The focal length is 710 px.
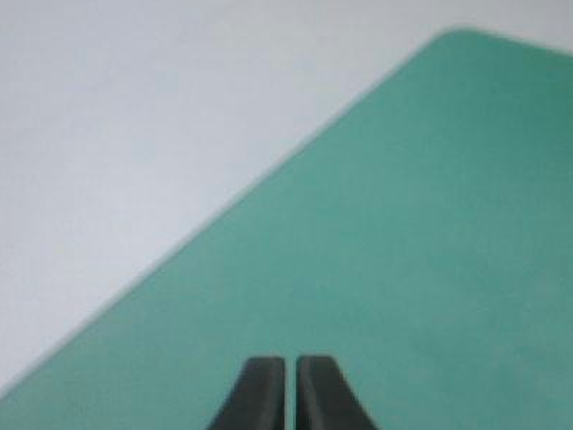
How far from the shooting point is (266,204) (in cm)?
62.6

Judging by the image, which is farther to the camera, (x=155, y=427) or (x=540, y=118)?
(x=540, y=118)

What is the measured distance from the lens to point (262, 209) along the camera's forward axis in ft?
2.04

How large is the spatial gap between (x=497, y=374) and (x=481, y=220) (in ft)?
0.49

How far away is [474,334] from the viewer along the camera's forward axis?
48.2cm

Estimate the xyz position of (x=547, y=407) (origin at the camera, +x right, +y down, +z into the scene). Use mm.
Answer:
(158, 117, 431)

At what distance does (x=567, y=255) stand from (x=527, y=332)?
0.08 m

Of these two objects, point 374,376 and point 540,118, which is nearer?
point 374,376

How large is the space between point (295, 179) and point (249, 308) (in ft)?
0.52

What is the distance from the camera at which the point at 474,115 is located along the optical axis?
677mm

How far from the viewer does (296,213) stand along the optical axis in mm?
610

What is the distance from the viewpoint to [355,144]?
26.53 inches

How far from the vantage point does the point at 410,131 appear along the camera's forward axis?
2.215 feet

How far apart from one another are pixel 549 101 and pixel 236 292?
0.36 m

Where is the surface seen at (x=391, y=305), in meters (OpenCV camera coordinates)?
(0.076, 0.066, 0.513)

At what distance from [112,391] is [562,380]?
0.30m

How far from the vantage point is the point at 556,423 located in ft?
1.39

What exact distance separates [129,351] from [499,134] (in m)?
0.38

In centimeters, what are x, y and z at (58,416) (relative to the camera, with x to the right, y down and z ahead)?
(-15.8, 13.9, 49.3)

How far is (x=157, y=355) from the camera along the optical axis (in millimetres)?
518
